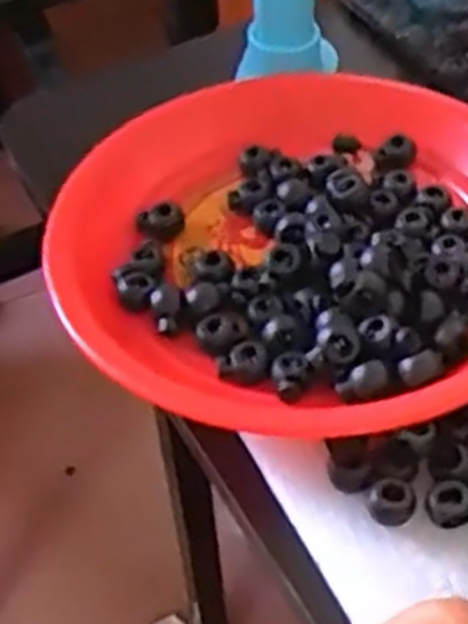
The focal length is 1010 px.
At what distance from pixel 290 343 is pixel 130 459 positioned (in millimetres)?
850

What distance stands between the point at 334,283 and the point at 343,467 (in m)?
0.075

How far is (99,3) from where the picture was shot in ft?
2.426

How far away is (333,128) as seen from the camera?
1.698 feet

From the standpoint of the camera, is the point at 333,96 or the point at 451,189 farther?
the point at 333,96

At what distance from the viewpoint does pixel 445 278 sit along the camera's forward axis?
420 mm

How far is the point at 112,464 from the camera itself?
1233 mm

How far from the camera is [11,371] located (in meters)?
1.310

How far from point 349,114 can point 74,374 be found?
84.8cm

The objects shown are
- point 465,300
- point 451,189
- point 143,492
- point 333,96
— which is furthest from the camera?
point 143,492

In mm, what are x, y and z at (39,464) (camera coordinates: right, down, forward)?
(-228, 178, 1229)

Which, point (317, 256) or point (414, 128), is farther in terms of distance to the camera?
point (414, 128)

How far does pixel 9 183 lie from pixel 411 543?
1.252 meters

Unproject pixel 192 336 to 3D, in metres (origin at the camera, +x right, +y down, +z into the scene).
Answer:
(-0.017, 0.010, 0.427)

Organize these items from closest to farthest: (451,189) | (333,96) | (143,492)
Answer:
(451,189) → (333,96) → (143,492)

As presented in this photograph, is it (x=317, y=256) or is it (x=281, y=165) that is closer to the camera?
(x=317, y=256)

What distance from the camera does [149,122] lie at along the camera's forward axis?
1.664 ft

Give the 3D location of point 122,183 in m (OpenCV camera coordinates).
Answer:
(-0.054, -0.063, 0.495)

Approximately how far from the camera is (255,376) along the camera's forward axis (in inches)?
16.29

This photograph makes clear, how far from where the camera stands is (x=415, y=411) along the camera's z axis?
37.2 cm

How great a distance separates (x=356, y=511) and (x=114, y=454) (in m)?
0.886

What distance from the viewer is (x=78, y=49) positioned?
0.779m

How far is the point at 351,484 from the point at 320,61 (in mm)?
268
